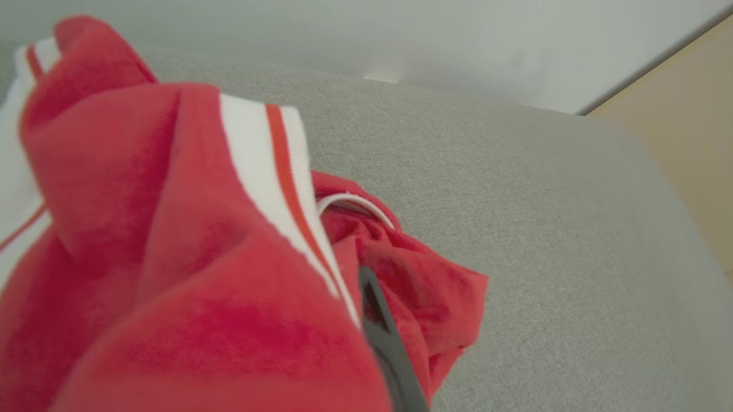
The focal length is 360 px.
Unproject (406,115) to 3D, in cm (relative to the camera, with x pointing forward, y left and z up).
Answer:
(27.8, -3.0, 6.7)

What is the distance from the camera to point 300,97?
0.777ft

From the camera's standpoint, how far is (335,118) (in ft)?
0.783

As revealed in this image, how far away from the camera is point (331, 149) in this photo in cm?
21.7

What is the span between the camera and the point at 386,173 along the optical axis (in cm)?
22.6

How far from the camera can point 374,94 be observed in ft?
0.908

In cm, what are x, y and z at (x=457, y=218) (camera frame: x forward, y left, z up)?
(23.9, -6.1, -0.9)

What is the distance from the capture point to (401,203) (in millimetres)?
219

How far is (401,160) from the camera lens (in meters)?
0.241

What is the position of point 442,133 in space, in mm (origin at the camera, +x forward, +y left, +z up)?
(285, -58, 55)

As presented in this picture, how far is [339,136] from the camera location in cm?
22.9

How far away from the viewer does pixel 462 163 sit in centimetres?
27.4
